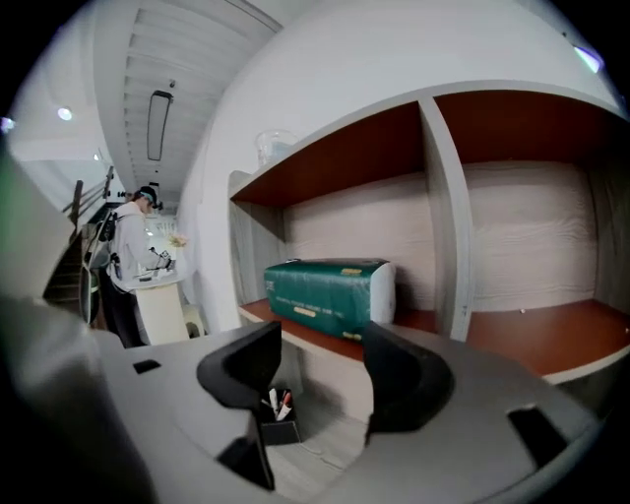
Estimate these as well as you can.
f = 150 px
Prompt: How far away does the spot at pixel (x=255, y=119) sit from the point where this was shot?
Response: approximately 45.3 cm

Prompt: How far away does the spot at pixel (x=394, y=215) sit from the point where this was shot?
Response: approximately 20.5 cm

Prompt: How far away does the spot at pixel (x=323, y=297) sit from the point where this was shot?
Response: approximately 14.6 cm

Prompt: How far away does the spot at pixel (x=390, y=168) sit from the point where this was shot?
Response: approximately 17.4 cm

Prompt: How far away does the spot at pixel (x=195, y=287) sit from the point where this was shot?
Response: approximately 134.4 cm

Prompt: How far away does the spot at pixel (x=363, y=291) sit from the point where this was shot?
Response: approximately 12.1 cm

Prompt: What depth would a depth sensor at the camera report for the spot at pixel (x=291, y=116)?
Response: approximately 33.0 cm

